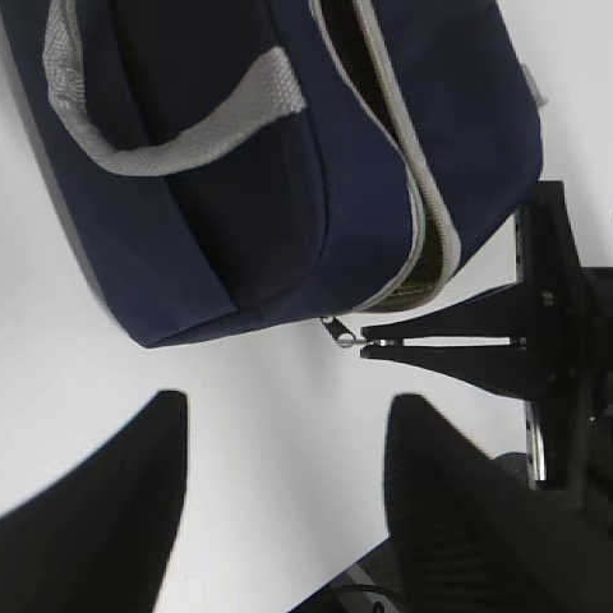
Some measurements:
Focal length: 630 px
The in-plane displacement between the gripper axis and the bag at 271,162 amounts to 0.6 cm left and 3.6 cm up.
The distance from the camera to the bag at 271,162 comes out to 20.6 cm.
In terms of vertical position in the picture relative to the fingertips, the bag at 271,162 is further up.
